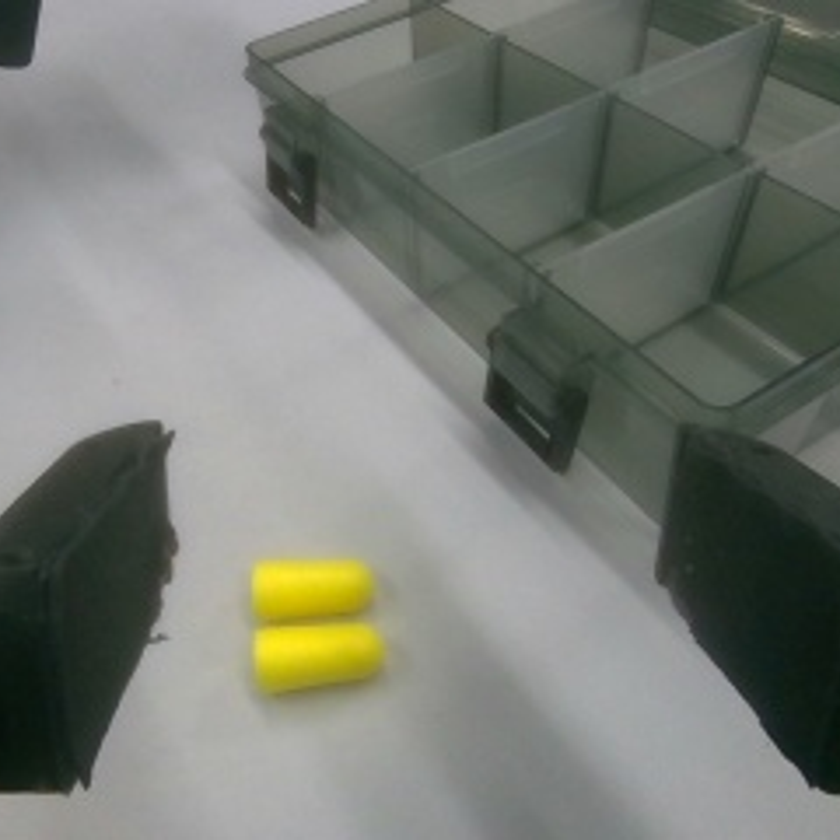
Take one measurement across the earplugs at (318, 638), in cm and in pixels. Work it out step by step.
True size ≈ 2.4 cm
Edges: (318, 561), (318, 684)
Size in pixels = 684 - 561 = 123 px
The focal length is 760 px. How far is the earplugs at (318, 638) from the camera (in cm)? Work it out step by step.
Depth = focal length × true size / size in pixels = 760 × 2.4 / 123 = 14.8 cm
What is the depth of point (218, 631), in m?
0.16
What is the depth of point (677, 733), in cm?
13.8
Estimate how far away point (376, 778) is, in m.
0.14
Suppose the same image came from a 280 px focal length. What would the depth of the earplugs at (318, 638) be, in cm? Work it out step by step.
Depth = focal length × true size / size in pixels = 280 × 2.4 / 123 = 5.5 cm
